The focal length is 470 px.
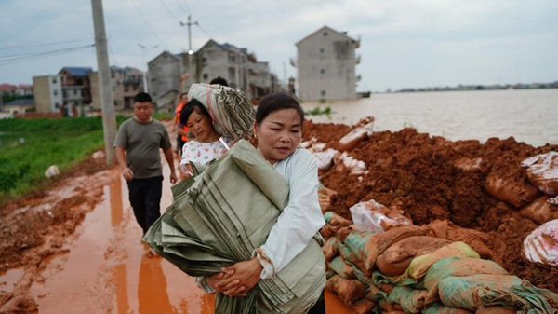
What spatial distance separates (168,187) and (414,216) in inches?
217

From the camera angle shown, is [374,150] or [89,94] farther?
[89,94]

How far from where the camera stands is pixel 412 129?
6.58 m

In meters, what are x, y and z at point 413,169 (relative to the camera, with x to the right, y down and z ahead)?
(1.32, 0.12, 4.57)

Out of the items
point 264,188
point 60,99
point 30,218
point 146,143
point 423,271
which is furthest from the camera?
point 60,99

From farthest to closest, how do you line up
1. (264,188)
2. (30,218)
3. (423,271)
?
(30,218) → (423,271) → (264,188)

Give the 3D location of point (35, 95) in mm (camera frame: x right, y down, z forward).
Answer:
(-34944, -8819, 67000)

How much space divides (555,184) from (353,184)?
6.49 ft

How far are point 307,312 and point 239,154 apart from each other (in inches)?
31.1

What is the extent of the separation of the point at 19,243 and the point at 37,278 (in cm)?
136

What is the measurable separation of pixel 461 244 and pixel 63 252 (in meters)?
4.50

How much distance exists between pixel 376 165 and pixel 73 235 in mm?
4082

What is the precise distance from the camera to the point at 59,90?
214ft

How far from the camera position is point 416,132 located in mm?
6488

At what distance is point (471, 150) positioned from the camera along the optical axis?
4922mm

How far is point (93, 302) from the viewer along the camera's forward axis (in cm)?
402

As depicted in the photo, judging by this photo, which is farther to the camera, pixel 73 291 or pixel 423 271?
pixel 73 291

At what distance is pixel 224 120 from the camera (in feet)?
9.14

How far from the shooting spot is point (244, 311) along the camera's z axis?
70.7 inches

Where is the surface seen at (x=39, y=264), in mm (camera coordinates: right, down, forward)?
(-2620, 1170, 5102)

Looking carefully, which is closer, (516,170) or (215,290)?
(215,290)

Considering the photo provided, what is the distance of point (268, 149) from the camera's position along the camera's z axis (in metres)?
1.92

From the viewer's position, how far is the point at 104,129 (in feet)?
40.5
